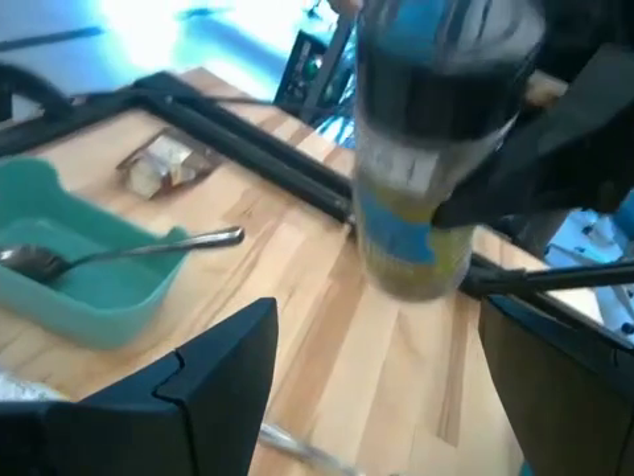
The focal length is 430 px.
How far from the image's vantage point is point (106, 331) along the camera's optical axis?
29.8cm

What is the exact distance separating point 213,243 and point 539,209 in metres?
0.244

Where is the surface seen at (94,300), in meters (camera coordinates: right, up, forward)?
(-0.173, -0.049, 0.345)

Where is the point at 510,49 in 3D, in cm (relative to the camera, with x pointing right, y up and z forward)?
(4.3, 4.1, 9.1)

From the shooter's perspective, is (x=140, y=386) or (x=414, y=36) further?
(x=414, y=36)

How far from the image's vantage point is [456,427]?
0.385 meters

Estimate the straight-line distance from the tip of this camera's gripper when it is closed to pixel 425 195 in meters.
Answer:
0.035

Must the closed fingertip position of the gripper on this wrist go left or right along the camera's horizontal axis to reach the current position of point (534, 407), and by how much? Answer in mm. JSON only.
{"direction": "right", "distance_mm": 24}

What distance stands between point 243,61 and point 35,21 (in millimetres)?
1128

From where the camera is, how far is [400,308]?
47.2 centimetres

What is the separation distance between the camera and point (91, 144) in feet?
1.561

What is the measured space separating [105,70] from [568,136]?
2481 millimetres

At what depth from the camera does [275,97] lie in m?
2.536

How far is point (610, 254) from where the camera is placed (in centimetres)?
264.3

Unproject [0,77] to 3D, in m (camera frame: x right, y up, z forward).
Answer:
(-0.316, 0.161, 0.450)

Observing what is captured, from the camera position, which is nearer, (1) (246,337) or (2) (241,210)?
(1) (246,337)

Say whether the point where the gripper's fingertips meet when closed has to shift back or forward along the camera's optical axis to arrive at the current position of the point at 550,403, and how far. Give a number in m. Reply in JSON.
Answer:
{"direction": "back", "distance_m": 0.034}

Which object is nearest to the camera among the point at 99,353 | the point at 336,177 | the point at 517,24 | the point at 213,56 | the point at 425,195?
the point at 517,24

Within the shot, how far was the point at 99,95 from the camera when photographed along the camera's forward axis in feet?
1.692

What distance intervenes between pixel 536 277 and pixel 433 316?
0.141 meters

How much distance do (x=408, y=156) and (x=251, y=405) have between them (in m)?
0.069

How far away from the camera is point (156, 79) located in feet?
1.934

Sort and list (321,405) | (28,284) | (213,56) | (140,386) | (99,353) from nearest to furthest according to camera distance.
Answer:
(140,386)
(28,284)
(99,353)
(321,405)
(213,56)

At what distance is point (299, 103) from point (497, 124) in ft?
7.845

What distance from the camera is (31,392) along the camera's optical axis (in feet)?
0.820

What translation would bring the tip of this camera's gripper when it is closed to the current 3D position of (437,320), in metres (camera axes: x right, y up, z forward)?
(0.121, -0.074, 0.372)

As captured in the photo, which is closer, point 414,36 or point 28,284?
point 414,36
